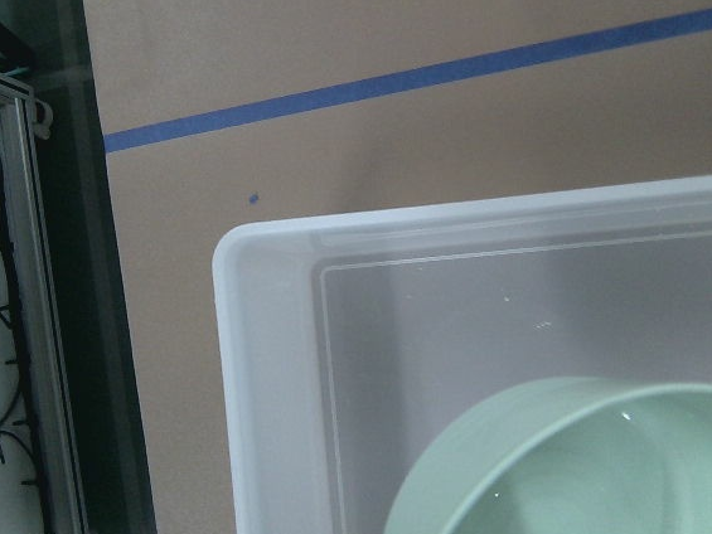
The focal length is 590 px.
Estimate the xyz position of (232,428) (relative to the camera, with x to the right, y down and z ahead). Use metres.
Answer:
(-0.043, 0.057, 0.204)

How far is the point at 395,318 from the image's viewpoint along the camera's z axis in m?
0.295

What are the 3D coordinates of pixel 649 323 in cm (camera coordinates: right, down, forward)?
(13.7, 2.6, 27.7)

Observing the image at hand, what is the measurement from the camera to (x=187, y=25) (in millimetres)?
313

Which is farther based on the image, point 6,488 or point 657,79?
point 6,488

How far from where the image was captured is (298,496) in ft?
0.992

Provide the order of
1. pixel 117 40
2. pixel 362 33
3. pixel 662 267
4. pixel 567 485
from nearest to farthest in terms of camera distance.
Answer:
pixel 567 485 → pixel 662 267 → pixel 362 33 → pixel 117 40

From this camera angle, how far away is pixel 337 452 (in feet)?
0.985

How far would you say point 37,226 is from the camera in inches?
43.61

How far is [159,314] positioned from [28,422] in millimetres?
942

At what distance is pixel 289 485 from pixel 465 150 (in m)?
0.193

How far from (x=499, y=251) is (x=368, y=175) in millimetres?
75

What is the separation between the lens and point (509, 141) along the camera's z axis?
0.944ft

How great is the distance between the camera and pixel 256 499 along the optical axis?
20.8 centimetres

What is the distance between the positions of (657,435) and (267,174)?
211mm

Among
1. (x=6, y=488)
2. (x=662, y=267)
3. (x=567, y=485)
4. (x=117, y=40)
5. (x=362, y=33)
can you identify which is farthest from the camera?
(x=6, y=488)

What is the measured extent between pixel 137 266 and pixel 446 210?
19.6 centimetres

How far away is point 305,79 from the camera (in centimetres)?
30.3

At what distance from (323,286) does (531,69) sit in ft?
0.484

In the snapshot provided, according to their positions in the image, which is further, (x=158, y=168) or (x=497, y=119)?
(x=158, y=168)

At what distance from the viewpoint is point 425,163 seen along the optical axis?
0.294 meters

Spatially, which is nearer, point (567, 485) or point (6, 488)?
point (567, 485)

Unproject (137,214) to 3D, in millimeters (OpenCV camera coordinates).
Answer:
(-119, -29, 318)
